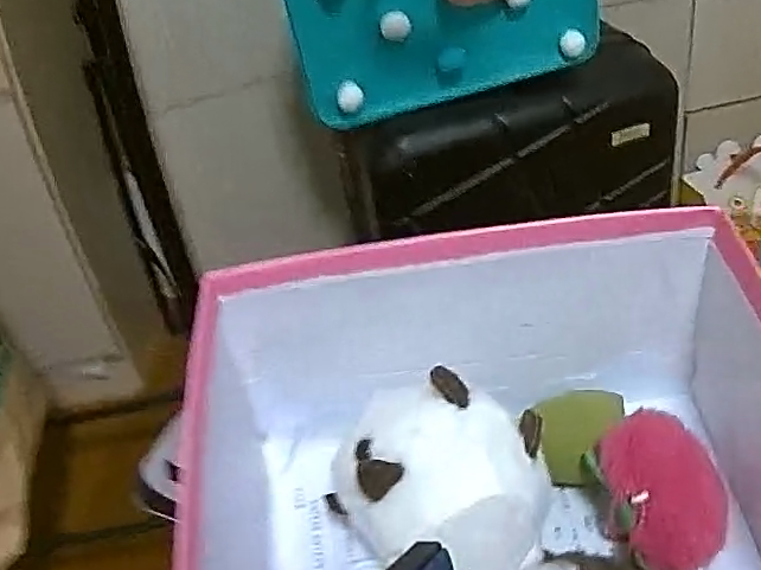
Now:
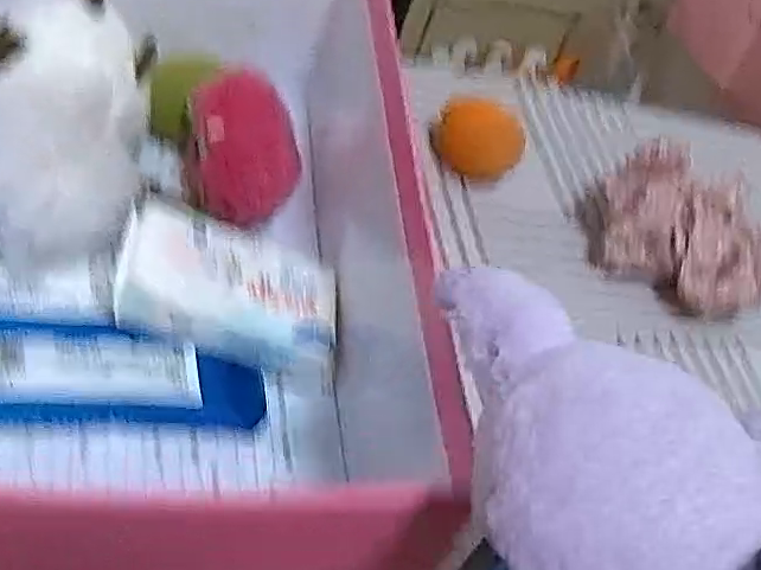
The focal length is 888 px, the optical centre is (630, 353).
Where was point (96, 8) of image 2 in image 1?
[463, 404]
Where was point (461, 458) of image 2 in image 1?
out of view
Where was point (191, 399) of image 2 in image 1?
out of view
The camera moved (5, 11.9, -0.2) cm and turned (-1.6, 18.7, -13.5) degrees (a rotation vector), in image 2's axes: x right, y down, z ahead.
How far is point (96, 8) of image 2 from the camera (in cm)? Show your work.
Match in image 1: (463, 404)
Lens distortion: too large to triangulate
Depth ≈ 28.4 cm
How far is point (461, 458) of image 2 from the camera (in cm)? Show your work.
Match in image 1: out of view, so can't triangulate
Depth ≈ 20.0 cm
